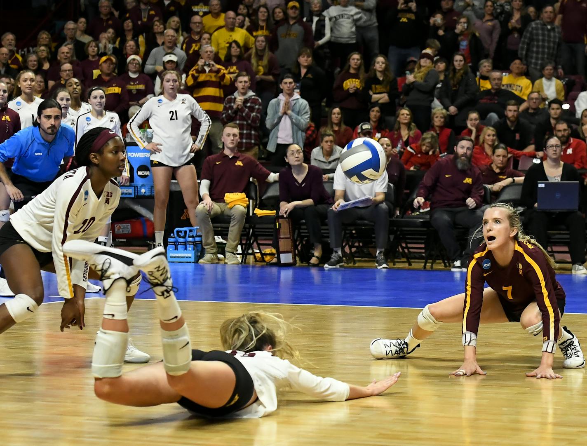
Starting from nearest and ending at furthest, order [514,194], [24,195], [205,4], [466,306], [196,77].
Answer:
[466,306], [24,195], [514,194], [196,77], [205,4]

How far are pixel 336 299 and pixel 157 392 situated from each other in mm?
4611

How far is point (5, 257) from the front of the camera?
497cm

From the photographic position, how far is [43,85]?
1383 centimetres

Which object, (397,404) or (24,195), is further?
(24,195)

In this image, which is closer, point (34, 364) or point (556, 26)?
point (34, 364)

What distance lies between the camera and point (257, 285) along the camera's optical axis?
9.37m

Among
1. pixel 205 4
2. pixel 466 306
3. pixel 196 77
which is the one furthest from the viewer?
pixel 205 4

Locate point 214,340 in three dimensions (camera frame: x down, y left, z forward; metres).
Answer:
(0.77, 0.52, 5.71)

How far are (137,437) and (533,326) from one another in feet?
8.12

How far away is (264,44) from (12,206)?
602cm

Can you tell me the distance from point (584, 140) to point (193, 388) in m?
10.3

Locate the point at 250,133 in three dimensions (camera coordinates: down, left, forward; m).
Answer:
(-1.40, 0.67, 13.63)

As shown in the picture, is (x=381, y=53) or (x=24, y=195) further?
(x=381, y=53)

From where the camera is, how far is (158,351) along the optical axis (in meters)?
5.43

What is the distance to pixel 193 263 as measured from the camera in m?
12.3

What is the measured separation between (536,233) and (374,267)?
6.96 feet

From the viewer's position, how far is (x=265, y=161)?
47.0 feet

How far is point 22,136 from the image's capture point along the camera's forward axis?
8.95 meters

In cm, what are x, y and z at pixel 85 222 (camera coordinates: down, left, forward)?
(0, 118, 498)

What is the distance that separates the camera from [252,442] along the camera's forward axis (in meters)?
3.34

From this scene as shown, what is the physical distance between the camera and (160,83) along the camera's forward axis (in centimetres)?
1489

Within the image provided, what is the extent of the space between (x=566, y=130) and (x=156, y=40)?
25.7ft
